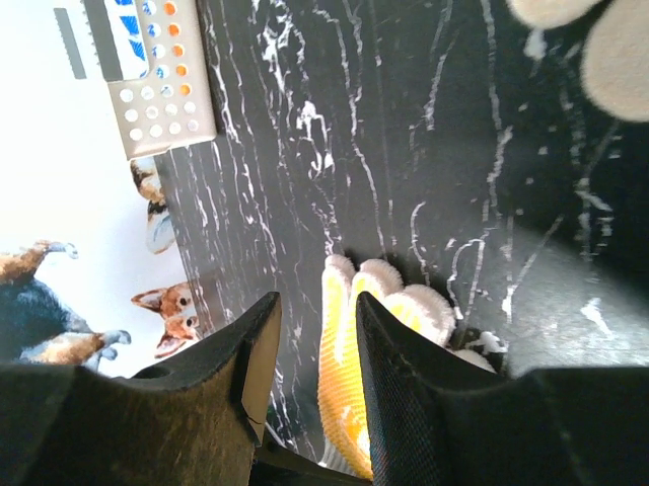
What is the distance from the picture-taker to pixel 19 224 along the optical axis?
0.634 m

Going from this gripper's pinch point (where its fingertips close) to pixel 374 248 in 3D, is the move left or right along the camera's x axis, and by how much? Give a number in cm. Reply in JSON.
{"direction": "right", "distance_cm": 2.9}

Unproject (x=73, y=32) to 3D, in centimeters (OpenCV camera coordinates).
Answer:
(-31.3, -26.7, 48.9)

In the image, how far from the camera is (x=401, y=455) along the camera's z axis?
6.8cm

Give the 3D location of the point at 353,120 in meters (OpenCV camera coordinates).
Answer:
(0.014, -0.062, 0.195)

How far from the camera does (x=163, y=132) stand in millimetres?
329

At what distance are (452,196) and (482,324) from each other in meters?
0.054

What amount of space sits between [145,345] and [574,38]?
2.757 feet

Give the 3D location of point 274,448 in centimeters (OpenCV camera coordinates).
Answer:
(-3.5, 13.8, 27.2)

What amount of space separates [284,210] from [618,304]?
215mm

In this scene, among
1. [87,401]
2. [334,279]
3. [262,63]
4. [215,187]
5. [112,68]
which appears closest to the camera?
[87,401]

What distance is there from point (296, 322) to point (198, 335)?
0.565m

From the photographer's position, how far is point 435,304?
17.3cm

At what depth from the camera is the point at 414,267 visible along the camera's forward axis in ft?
0.618

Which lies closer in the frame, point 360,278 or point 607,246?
point 607,246

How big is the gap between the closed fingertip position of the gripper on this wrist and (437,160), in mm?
72

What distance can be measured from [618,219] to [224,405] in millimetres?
112

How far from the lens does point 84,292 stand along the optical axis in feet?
2.317

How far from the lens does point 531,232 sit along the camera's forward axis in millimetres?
132

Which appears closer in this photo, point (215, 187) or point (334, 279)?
point (334, 279)

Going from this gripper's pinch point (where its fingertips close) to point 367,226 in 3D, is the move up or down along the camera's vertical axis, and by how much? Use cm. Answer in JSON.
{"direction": "up", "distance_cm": 3.1}

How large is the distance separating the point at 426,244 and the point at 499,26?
0.087m

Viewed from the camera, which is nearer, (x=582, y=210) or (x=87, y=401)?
(x=87, y=401)

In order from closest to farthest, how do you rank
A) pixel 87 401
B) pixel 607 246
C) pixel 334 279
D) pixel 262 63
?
pixel 87 401 < pixel 607 246 < pixel 334 279 < pixel 262 63

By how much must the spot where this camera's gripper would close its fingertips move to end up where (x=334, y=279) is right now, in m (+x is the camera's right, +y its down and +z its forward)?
(0.008, -0.001, 0.082)

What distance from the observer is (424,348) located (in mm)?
89

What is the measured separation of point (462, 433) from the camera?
48 millimetres
